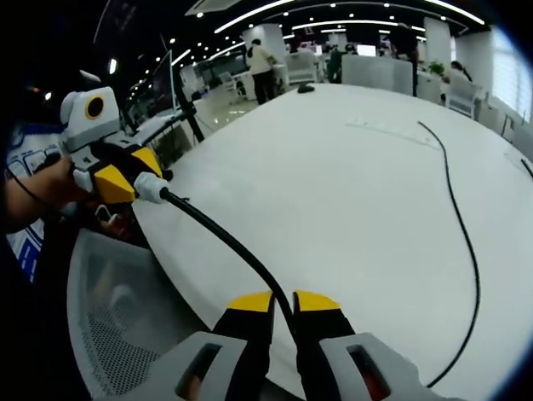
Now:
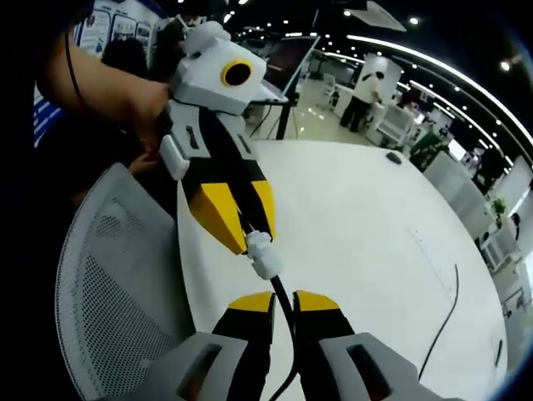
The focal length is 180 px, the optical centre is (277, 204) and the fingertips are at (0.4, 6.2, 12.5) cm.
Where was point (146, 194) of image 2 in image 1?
[118, 241]
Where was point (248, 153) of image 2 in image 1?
[127, 143]
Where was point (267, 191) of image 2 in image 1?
[148, 151]
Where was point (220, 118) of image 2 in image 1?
[105, 140]
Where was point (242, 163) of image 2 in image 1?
[123, 150]
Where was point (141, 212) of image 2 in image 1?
[120, 257]
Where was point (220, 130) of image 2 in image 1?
[104, 146]
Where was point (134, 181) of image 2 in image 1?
[102, 236]
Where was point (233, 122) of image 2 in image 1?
[115, 136]
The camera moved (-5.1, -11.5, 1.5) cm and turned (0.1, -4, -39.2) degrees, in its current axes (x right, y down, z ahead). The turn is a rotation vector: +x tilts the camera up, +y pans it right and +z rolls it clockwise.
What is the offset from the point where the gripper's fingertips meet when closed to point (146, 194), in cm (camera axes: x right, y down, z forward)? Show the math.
Match in image 1: (118, 241)
Lens distortion: too large to triangulate
Estimated depth ~ 24.6 cm
Right of the camera ~ -21.9 cm
Down from the camera ~ -1.7 cm
From the fingertips = (right, down, depth) - fingertips = (-21.9, -1.7, 24.6) - (0.4, 6.2, 12.5) = (-22.3, -7.9, 12.1) cm
Between the fingers? no
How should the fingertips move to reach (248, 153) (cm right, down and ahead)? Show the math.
Match in image 1: (127, 143)
Lens distortion: too large to triangulate
Estimated depth ~ 14.8 cm
Right of the camera ~ -2.5 cm
Down from the camera ~ -4.4 cm
From the fingertips = (right, down, depth) - fingertips = (-2.5, -4.4, 14.8) - (0.4, 6.2, 12.5) = (-2.9, -10.6, 2.3) cm
Between the fingers? no
